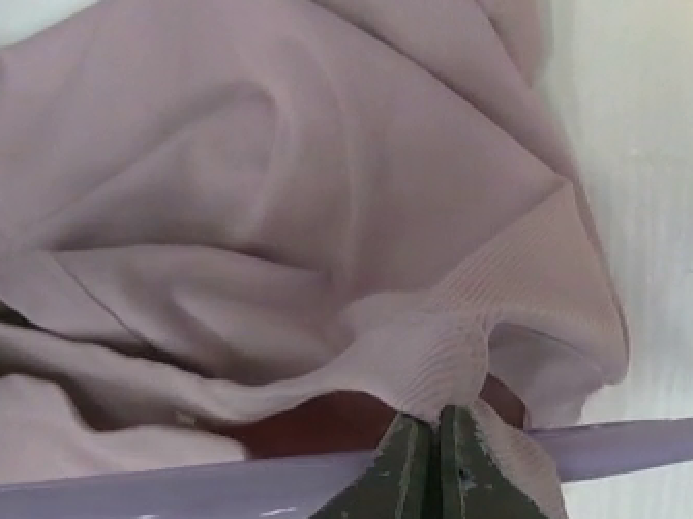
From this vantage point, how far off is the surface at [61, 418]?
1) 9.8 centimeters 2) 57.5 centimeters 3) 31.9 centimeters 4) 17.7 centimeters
3
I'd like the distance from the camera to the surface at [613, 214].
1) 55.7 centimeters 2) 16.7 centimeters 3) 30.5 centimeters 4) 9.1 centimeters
3
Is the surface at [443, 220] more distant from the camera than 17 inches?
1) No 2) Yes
1
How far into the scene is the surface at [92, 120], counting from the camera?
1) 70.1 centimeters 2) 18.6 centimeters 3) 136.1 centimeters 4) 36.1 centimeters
4
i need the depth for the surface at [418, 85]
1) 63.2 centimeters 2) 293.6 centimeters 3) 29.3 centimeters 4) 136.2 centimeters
3
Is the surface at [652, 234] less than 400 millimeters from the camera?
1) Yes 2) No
1
